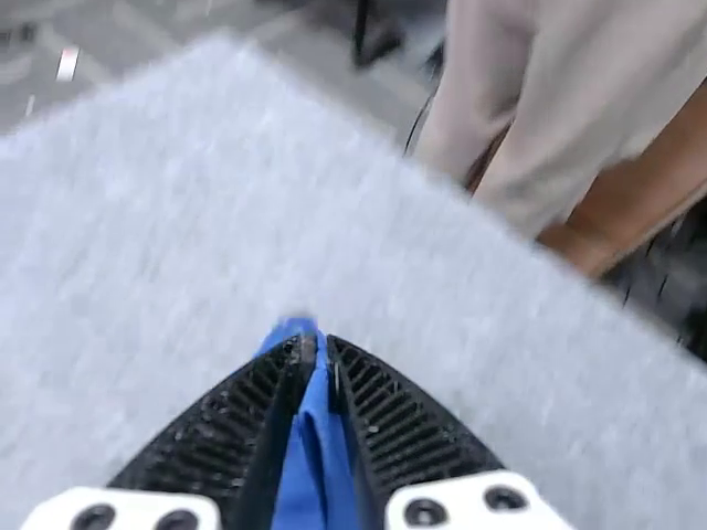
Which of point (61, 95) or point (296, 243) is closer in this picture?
point (296, 243)

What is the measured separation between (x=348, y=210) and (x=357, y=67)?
1270 mm

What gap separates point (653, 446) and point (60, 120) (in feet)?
1.616

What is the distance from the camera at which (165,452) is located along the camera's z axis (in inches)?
3.49

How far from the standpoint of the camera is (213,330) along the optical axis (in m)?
0.333

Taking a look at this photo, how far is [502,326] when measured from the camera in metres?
0.354

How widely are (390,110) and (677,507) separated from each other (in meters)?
1.290

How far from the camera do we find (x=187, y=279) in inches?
13.75

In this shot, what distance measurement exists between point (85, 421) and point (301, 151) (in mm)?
248

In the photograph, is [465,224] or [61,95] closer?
[465,224]

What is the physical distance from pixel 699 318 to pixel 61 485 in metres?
1.362

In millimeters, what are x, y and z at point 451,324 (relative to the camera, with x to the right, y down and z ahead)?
(78, 46, 352)

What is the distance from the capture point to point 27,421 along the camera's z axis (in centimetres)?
29.6

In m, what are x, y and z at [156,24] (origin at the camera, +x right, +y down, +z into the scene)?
(-0.562, -0.716, 1.550)

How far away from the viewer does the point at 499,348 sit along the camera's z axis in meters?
0.346

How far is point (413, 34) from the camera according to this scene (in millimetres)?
1608

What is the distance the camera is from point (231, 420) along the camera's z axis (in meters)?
0.098

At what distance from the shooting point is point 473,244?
15.20 inches

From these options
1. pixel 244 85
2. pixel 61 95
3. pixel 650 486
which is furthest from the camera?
pixel 61 95

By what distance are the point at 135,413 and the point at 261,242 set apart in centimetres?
14.0

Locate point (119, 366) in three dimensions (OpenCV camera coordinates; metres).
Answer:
(-0.138, 0.068, 0.317)

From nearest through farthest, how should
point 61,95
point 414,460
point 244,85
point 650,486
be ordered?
point 414,460
point 650,486
point 244,85
point 61,95

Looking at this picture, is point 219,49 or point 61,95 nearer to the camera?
point 219,49
